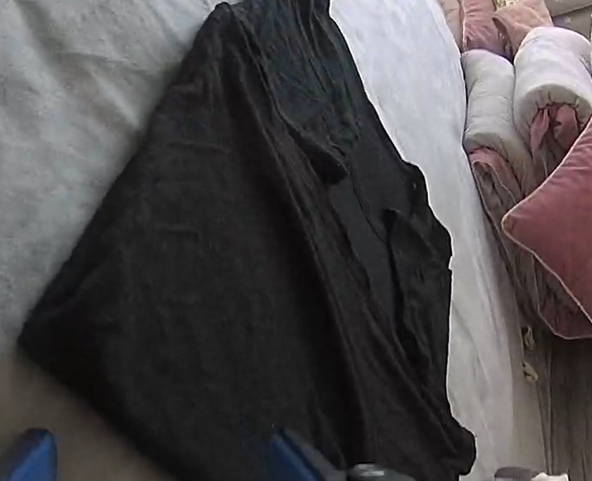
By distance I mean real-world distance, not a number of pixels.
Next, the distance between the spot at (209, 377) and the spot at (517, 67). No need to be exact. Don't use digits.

One hundred twenty-two centimetres

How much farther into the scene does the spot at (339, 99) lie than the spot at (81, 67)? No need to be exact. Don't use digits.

Twenty-two centimetres

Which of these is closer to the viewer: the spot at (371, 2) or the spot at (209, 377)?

The spot at (209, 377)

